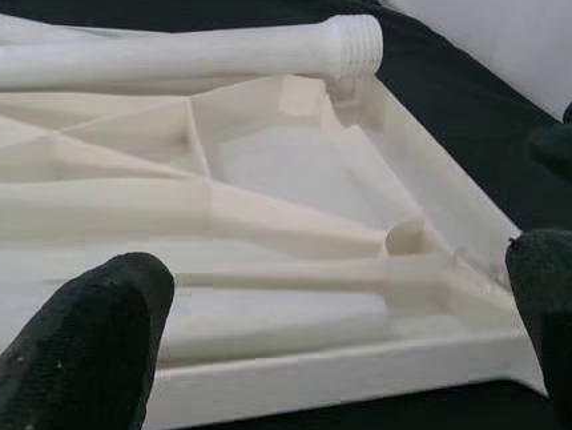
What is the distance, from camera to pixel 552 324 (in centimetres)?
8.0

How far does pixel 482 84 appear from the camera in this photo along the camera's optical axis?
581 millimetres

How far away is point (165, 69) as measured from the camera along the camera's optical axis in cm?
37.6

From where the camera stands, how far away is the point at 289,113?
413 millimetres

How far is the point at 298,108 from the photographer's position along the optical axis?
410mm

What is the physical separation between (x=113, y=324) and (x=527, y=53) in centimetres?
64.7

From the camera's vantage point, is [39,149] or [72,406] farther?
[39,149]

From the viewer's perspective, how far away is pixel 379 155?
1.151 feet

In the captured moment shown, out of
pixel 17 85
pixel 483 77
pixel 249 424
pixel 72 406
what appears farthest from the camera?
pixel 483 77

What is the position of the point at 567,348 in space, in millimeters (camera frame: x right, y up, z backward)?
(41, -19, -77)

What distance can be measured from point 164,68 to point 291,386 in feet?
0.835

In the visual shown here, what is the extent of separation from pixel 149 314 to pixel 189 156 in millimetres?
262

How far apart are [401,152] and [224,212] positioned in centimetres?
13.8

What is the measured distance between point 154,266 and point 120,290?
0.016 metres

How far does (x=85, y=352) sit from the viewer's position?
0.227 feet

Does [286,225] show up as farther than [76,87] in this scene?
No

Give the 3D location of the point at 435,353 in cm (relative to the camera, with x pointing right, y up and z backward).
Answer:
(6.0, -5.6, -21.6)

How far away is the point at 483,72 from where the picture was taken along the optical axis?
2.013 ft

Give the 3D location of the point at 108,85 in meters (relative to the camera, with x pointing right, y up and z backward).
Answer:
(-0.120, 0.087, -0.366)

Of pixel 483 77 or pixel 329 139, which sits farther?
pixel 483 77

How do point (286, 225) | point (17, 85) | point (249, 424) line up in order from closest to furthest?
point (249, 424)
point (286, 225)
point (17, 85)

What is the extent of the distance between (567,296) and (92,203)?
0.233m

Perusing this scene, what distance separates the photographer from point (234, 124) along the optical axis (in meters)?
0.392
